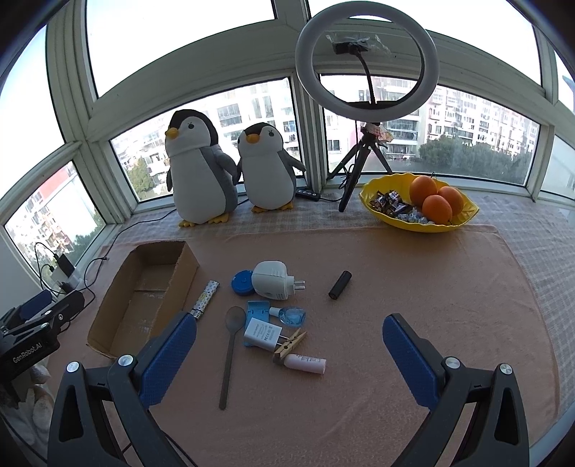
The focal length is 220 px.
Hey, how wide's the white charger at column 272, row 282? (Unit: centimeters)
Approximately 6.6 centimeters.
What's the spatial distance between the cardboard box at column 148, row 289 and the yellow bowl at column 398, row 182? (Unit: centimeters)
Approximately 64.5 centimeters.
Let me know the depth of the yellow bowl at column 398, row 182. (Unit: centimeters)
Approximately 50.2 centimeters.
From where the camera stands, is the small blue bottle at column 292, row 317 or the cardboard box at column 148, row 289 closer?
The small blue bottle.
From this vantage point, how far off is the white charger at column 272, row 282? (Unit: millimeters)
Approximately 329 millimeters.
